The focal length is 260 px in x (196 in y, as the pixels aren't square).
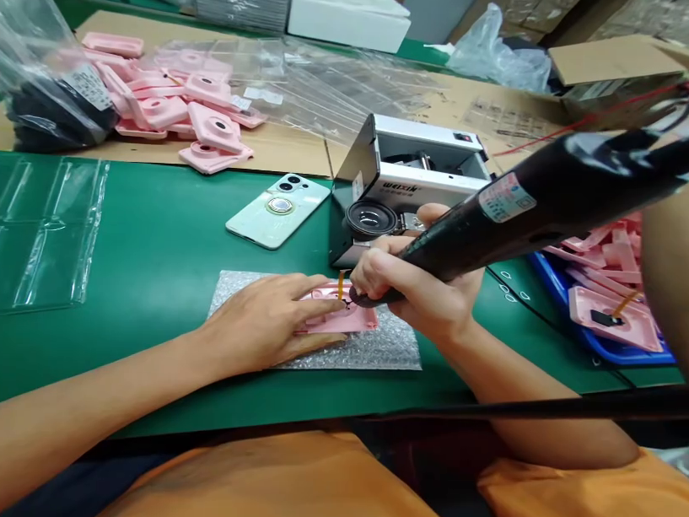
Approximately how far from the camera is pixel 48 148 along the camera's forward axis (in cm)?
28.0

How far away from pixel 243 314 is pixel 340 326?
0.108 m

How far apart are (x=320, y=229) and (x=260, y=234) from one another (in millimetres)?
85

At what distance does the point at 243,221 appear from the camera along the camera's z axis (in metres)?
0.314

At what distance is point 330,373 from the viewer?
10.18 inches

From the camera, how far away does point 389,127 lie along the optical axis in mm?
272

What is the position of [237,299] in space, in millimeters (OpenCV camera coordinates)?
(-98, 50, 230)

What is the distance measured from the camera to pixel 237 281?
277mm

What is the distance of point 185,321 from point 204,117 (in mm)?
337

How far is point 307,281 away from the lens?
0.263 m

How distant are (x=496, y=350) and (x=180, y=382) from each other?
0.759 ft

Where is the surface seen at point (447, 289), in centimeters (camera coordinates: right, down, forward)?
(5.7, 2.3, 16.2)

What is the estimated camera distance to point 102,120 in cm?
28.8

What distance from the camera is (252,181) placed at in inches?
14.16

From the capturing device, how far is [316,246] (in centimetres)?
34.2

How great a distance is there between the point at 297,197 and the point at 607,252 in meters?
0.450

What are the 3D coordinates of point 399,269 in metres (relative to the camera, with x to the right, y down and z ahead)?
(0.029, 0.008, 0.154)

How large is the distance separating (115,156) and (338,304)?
40.5 cm
